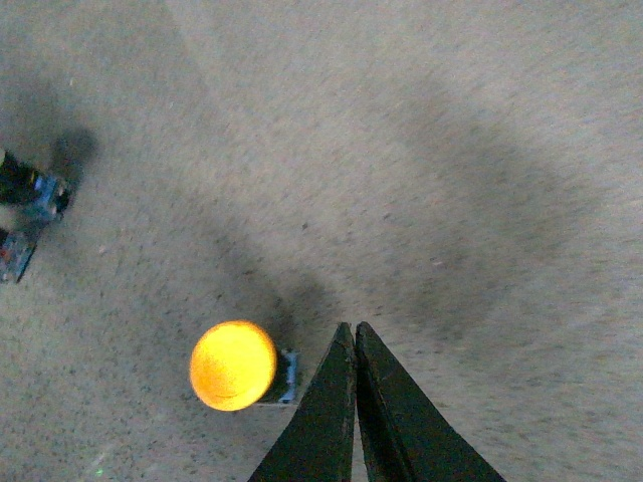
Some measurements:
[INFO] grip width for the yellow button: 3.7 cm.
